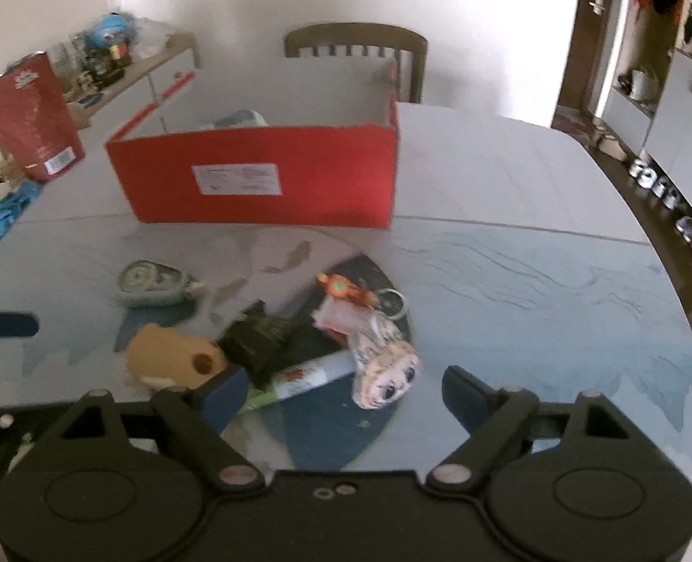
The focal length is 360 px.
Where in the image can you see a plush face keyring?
(385, 367)

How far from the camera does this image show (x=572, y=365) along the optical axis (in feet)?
0.789

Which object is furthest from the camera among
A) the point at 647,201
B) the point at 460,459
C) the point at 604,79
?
the point at 604,79

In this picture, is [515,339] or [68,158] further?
[68,158]

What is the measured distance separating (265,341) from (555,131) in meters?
0.566

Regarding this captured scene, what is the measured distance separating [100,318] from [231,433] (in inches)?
7.05

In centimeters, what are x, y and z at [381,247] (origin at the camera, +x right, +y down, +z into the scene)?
(3.2, -3.0, 32.7)

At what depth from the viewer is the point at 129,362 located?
0.688 ft

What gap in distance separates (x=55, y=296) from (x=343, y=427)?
13.20 inches

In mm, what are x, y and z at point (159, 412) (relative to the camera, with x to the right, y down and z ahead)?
(-45, 32, 75)

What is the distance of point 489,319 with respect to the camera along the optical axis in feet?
0.893

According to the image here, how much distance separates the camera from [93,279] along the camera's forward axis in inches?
12.36

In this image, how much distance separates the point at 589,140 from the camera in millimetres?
2050

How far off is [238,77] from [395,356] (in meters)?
0.418

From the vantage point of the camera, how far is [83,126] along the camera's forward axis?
616 millimetres

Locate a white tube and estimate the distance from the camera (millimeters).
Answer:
(305, 374), 229 millimeters

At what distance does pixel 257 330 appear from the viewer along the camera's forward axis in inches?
8.98

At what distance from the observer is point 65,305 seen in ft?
0.961

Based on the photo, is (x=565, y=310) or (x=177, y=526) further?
(x=565, y=310)
